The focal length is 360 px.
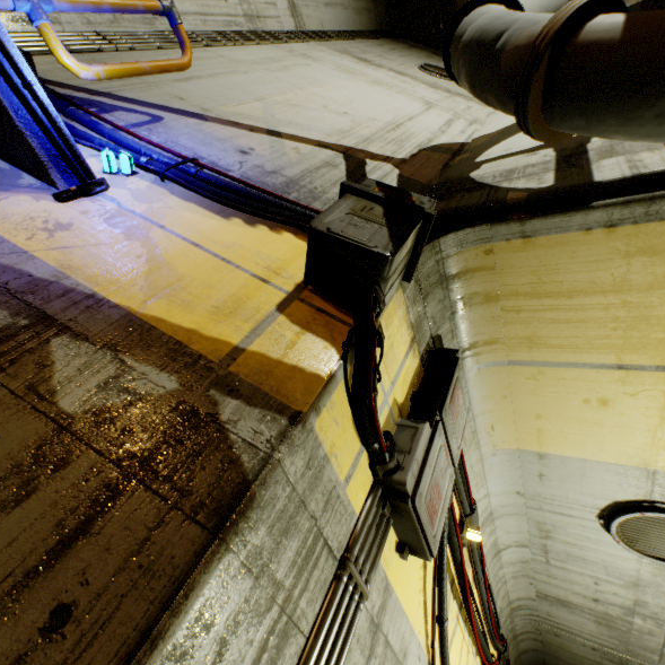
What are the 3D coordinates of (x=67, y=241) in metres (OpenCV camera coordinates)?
(-1.27, -0.44, 1.72)

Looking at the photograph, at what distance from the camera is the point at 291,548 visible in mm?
1291

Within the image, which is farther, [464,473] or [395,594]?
[464,473]

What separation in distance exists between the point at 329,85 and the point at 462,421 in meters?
4.71

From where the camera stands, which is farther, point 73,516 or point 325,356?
point 325,356

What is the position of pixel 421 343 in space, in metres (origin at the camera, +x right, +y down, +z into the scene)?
(0.60, 0.07, 2.44)

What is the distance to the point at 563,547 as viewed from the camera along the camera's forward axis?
4.01 metres

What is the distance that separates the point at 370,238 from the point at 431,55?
34.7ft

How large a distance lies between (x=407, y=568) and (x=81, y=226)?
261cm

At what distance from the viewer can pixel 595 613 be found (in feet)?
14.7

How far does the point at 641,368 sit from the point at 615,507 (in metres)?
1.61

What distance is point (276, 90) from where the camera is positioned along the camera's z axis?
4126mm

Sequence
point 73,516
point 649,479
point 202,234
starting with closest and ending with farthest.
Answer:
point 73,516 → point 202,234 → point 649,479

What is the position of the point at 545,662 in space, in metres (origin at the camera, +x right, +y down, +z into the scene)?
(3.42, 5.27, 5.94)

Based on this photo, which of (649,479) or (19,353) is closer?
(19,353)

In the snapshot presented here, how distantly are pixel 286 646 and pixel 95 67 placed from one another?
312 centimetres

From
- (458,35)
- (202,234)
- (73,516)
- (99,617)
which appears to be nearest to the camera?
(99,617)

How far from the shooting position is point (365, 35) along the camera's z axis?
8730 mm

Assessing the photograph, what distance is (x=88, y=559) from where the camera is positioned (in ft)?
3.13

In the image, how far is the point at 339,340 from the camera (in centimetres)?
167

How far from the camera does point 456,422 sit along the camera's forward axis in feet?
7.96

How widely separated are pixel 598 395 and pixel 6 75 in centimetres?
409

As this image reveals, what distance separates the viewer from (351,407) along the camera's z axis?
162 cm
